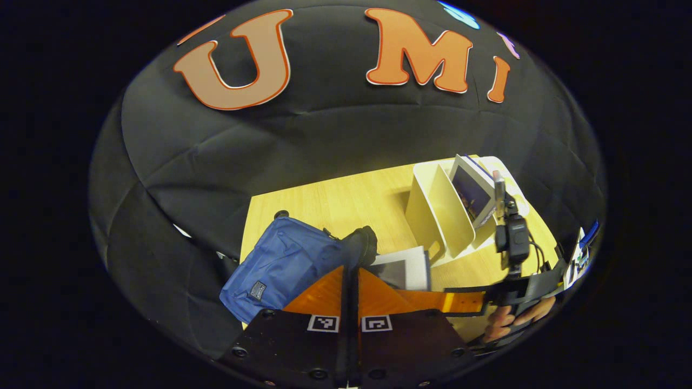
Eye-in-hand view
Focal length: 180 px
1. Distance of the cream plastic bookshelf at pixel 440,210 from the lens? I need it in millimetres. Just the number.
438
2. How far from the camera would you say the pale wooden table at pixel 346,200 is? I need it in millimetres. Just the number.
590
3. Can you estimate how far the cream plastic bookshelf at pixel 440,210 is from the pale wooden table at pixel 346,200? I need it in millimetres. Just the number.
311
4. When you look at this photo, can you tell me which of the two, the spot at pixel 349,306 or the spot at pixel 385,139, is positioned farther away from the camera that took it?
spot at pixel 385,139
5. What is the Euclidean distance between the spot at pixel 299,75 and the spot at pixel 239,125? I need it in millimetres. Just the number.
227
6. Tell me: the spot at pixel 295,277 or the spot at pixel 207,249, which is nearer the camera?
spot at pixel 295,277
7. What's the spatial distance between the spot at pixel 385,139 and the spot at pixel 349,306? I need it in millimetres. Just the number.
549
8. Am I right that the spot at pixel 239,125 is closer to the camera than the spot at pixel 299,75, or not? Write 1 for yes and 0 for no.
0
